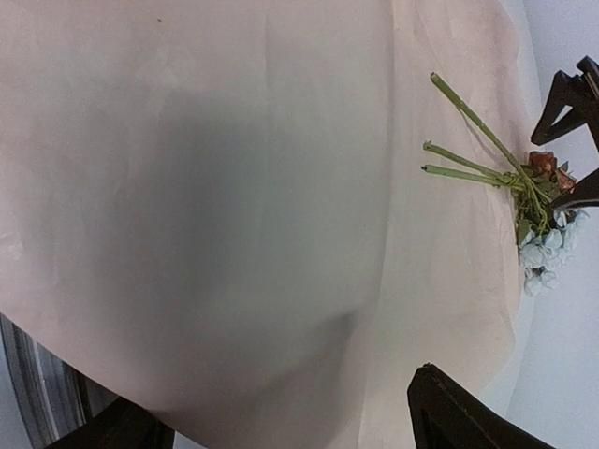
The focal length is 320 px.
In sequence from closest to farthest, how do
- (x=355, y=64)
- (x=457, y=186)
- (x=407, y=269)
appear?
(x=355, y=64), (x=407, y=269), (x=457, y=186)

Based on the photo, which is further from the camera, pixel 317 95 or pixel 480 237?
pixel 480 237

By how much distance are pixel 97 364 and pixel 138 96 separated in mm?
87

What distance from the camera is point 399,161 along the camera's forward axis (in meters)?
0.174

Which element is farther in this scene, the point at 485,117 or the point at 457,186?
the point at 485,117

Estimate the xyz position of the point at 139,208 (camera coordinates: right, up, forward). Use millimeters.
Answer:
(-47, 5, 92)

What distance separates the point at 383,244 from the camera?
168 millimetres

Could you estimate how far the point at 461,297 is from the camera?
244 millimetres

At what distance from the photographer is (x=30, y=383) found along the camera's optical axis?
6.5cm

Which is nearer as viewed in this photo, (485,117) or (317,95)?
(317,95)

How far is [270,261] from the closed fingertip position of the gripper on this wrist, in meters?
0.049

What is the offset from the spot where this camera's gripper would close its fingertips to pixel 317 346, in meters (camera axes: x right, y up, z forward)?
(0.009, -0.006, 0.049)

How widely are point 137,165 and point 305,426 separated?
0.144m

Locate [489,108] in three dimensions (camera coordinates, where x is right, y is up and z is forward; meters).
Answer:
(0.199, 0.117, 0.270)

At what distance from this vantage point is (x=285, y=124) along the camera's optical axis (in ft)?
0.415

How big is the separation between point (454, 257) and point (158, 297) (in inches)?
8.28

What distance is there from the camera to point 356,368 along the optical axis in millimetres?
165

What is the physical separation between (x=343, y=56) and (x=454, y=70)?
13.6 cm

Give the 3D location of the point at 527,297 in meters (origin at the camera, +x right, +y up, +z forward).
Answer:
(0.405, -0.126, 0.446)

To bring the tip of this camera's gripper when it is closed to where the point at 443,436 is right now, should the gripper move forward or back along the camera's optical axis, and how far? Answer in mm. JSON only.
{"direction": "back", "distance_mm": 19}

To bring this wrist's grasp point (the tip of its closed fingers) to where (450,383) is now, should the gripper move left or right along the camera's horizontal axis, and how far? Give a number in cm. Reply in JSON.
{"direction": "right", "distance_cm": 4.3}

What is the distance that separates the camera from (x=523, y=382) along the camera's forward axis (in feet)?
1.786

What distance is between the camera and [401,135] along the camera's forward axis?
0.572 ft

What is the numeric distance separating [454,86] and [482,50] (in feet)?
0.372

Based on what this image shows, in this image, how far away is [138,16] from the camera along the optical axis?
3.35 inches

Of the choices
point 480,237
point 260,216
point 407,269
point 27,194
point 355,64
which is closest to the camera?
point 27,194

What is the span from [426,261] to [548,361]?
24.49 inches
